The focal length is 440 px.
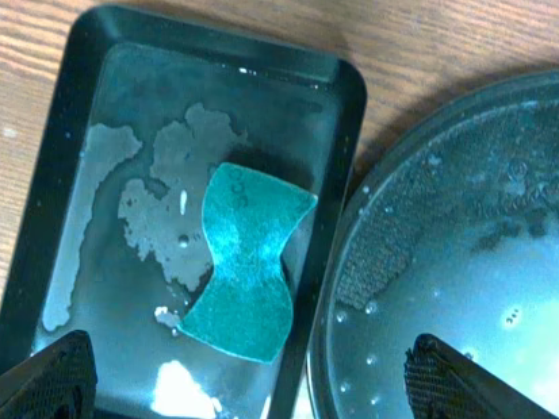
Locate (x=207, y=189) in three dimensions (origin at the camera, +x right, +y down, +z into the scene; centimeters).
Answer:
(-4.5, -1.2, 27.4)

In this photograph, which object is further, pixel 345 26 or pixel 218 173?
pixel 345 26

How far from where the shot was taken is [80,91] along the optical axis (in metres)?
0.28

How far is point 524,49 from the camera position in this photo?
0.32 meters

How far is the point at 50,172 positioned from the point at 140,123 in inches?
2.65

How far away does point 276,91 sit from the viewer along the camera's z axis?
0.998 feet

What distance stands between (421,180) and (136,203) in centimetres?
19.6

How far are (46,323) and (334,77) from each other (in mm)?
255

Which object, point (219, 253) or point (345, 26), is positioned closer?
point (219, 253)

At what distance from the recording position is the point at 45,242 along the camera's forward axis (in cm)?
27.7

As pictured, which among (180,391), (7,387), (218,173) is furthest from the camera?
(180,391)

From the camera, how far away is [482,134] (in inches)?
12.17

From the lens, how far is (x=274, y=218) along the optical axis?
0.27 meters

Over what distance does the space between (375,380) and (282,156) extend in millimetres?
165

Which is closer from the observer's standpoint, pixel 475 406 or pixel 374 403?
pixel 475 406

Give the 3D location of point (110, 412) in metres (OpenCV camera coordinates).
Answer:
(-0.115, 0.139, 0.293)

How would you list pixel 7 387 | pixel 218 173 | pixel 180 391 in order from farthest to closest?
pixel 180 391 → pixel 218 173 → pixel 7 387

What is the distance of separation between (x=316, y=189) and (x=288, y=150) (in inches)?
1.29

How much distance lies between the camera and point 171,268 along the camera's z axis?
11.73 inches

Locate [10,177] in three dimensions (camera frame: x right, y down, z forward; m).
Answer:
(-0.187, -0.022, 0.292)

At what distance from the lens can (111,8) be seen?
0.26 metres

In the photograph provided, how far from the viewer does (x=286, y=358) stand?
29.6 centimetres

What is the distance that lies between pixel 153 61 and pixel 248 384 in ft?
0.76
